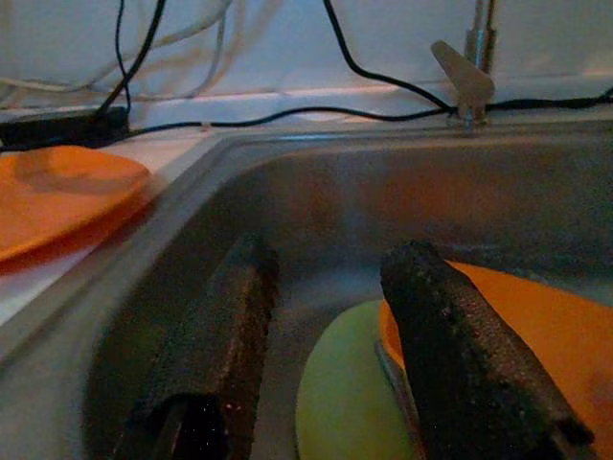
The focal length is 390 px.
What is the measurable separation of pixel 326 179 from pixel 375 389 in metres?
0.196

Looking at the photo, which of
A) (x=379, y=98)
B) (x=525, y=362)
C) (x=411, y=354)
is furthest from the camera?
(x=379, y=98)

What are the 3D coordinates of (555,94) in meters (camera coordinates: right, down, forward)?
(0.279, -0.147, 0.419)

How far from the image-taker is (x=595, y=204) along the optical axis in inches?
14.35

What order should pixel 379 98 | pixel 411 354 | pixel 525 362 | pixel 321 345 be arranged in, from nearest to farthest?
pixel 525 362
pixel 411 354
pixel 321 345
pixel 379 98

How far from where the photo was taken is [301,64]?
1.441 feet

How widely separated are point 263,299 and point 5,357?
0.112 metres

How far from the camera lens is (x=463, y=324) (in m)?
0.068

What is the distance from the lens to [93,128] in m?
0.437

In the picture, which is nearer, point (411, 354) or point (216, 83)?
point (411, 354)

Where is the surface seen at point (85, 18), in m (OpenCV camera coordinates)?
(-0.247, -0.234, 0.426)

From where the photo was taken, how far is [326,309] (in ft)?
1.286

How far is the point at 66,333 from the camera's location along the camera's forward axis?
14.5 centimetres

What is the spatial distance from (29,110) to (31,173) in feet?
0.789

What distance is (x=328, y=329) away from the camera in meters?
0.370

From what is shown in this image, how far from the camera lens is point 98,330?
15.6 centimetres

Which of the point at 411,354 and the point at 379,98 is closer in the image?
the point at 411,354

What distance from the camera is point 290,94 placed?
45.0 cm

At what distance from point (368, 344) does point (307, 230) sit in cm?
12.5

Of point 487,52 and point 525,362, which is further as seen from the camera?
point 487,52

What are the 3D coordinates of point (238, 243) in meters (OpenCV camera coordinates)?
(-0.016, 0.004, 0.094)

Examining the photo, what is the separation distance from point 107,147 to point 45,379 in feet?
1.170

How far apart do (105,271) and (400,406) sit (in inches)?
9.21
